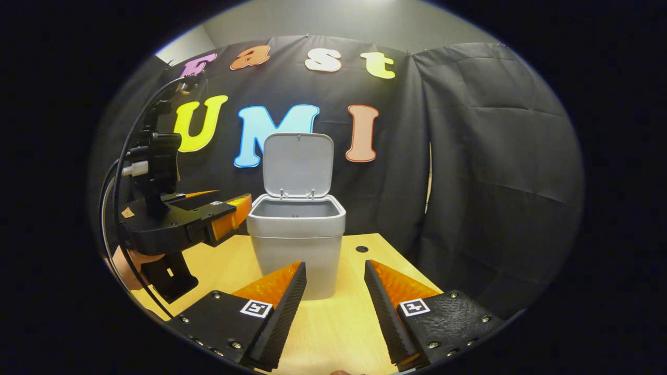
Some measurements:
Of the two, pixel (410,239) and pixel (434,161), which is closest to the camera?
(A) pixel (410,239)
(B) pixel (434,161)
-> (B) pixel (434,161)
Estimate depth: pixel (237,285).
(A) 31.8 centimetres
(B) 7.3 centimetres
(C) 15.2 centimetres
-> (A) 31.8 centimetres
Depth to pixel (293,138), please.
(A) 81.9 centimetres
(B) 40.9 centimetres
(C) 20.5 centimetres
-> (B) 40.9 centimetres
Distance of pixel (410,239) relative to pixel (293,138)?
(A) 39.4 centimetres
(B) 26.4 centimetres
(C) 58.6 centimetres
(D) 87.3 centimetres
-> (D) 87.3 centimetres
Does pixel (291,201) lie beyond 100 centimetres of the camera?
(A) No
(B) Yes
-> (A) No
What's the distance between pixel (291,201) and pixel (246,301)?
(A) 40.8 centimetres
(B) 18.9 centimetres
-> (A) 40.8 centimetres
